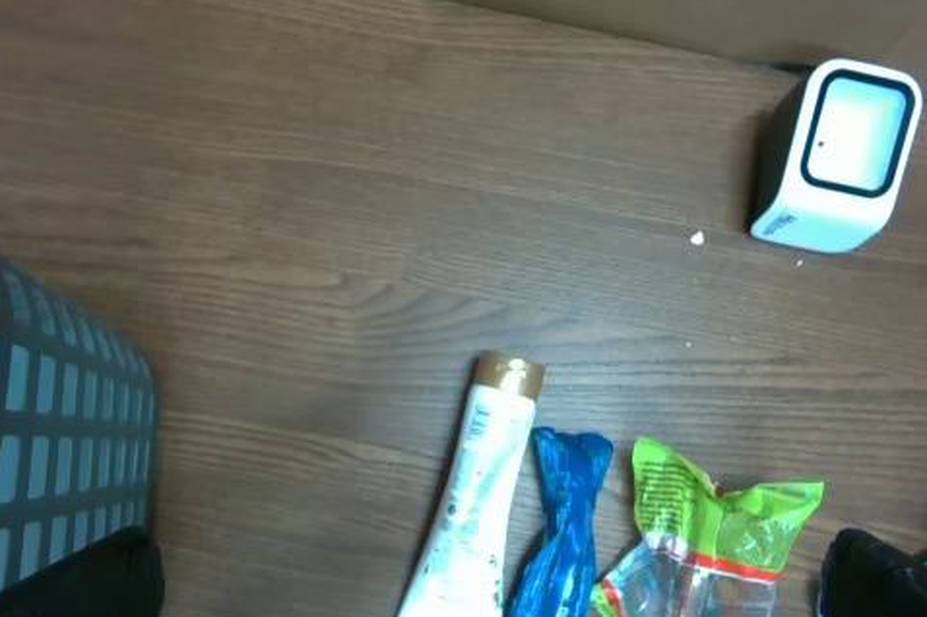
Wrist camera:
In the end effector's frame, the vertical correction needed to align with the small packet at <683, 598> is 0.268 metres down.
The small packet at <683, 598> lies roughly 0.379 metres from the fingertips.
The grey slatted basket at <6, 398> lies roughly 0.239 metres from the fingertips.
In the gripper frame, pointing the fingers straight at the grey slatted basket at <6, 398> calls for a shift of 0.186 metres left and 0.056 metres down.
